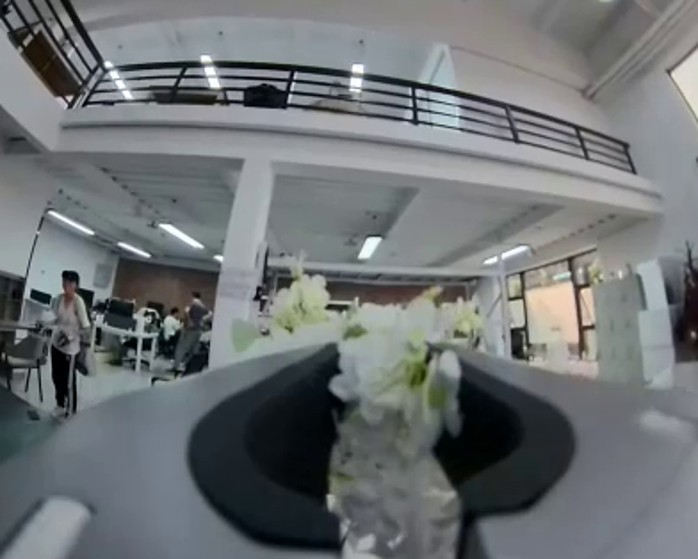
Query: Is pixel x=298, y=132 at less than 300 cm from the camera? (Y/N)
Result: Y.
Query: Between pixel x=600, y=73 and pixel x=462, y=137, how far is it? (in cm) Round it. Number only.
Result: 444
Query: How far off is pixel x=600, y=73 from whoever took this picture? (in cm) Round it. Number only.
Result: 278
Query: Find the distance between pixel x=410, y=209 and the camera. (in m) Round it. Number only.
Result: 3.08
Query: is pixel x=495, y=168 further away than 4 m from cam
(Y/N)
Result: N.
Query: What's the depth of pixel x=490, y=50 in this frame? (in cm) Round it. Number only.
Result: 276
